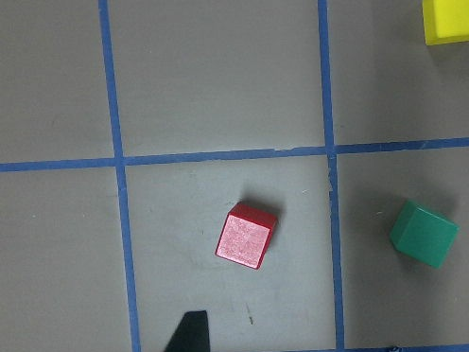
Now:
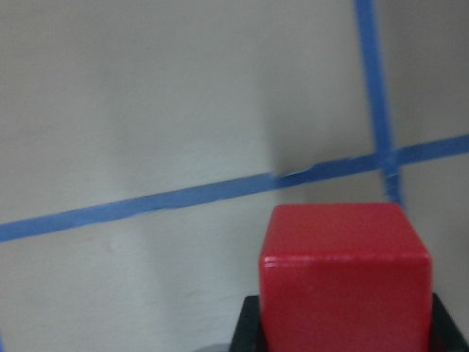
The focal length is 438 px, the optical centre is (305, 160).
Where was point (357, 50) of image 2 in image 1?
[322, 96]
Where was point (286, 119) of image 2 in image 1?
[285, 125]
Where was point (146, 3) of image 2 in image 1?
[227, 62]
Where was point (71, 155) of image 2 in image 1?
[179, 128]
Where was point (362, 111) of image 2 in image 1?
[321, 125]
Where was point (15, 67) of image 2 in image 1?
[160, 84]
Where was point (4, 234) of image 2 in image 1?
[139, 163]
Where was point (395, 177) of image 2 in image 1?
[333, 159]
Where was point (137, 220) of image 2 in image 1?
[206, 165]
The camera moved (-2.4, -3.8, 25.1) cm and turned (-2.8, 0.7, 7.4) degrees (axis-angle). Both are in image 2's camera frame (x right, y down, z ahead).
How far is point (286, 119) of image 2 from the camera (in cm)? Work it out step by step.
In image 1: (285, 125)
Lens distortion: small
Corrected for the turn = (285, 125) rotated by (2.8, -0.7, -7.4) degrees = (274, 107)
Parallax in x = 274 - 286 = -12 px
Pixels from centre = 274 - 305 = -31 px
Depth = (focal length * move right - pixels from centre * move ahead) / parallax = (438 * (-2.4) - (-31) * 25.1) / (-12) = (-1051.2 - (-778.1)) / (-12) = -273.1 / (-12) = 22.8 cm
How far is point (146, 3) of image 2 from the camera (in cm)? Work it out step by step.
In image 1: (227, 62)
Lens distortion: small
Corrected for the turn = (227, 62) rotated by (2.8, -0.7, -7.4) degrees = (207, 50)
Parallax in x = 207 - 146 = 61 px
Pixels from centre = 207 - 305 = -98 px
Depth = (focal length * move right - pixels from centre * move ahead) / parallax = (438 * (-2.4) - (-98) * 25.1) / 61 = (-1051.2 - (-2459.8)) / 61 = 1408.6 / 61 = 23.1 cm
